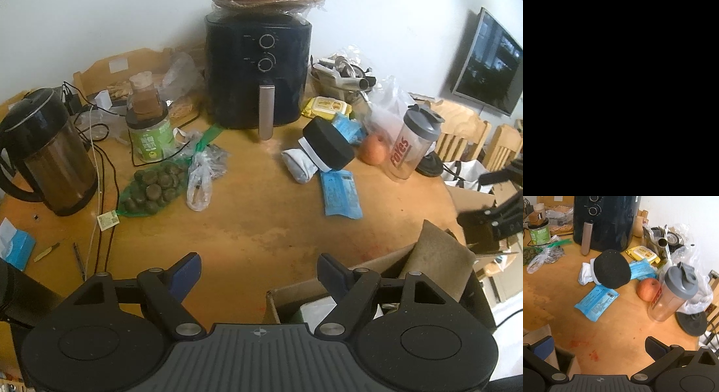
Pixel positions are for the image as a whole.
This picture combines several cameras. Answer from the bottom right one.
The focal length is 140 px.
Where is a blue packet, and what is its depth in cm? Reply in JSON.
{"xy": [596, 302], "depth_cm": 40.2}
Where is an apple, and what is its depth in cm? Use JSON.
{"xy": [647, 289], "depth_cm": 40.0}
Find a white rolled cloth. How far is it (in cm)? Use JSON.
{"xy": [586, 273], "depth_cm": 42.4}
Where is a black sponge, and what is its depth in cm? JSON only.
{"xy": [611, 269], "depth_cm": 39.9}
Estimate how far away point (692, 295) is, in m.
0.259
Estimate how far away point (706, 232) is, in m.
0.529
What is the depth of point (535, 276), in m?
0.457
